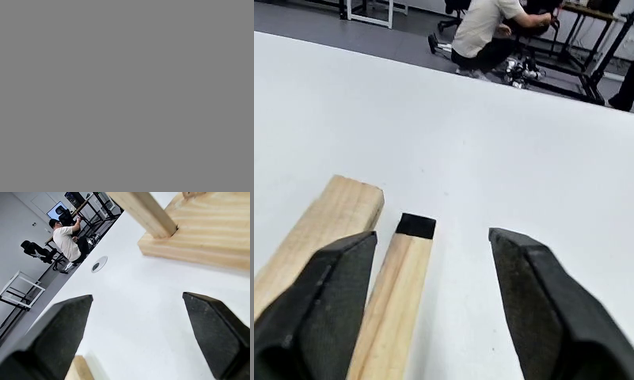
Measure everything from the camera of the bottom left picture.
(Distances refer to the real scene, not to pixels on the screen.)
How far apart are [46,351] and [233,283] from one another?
167 millimetres

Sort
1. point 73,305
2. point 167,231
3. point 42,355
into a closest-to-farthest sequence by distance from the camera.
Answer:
point 42,355 → point 73,305 → point 167,231

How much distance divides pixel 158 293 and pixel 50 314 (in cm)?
13.9

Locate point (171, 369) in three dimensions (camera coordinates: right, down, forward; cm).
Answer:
(4.0, 7.3, 11.3)

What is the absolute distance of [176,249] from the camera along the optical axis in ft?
0.568

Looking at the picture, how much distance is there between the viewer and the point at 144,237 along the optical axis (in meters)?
0.235

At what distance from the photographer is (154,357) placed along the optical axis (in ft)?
0.416

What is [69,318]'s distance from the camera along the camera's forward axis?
0.219ft

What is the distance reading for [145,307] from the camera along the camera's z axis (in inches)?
6.71

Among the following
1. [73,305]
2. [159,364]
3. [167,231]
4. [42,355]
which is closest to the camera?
[42,355]

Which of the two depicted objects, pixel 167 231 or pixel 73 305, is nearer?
pixel 73 305

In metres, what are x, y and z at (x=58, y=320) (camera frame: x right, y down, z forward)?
(-0.035, 0.014, 0.059)

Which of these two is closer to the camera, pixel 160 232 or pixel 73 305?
pixel 73 305

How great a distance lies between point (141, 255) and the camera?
0.253 metres

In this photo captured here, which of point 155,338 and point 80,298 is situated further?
point 155,338

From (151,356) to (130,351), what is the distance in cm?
2.9

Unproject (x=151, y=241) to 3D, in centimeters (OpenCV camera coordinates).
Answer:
(3.9, -9.3, 21.6)

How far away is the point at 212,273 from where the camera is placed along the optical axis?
5.63 inches

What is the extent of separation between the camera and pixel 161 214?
0.552 feet

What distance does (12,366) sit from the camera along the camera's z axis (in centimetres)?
4.1

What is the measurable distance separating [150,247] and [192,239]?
7.2cm

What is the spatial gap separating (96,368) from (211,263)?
0.203 meters

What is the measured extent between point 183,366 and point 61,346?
10.6cm
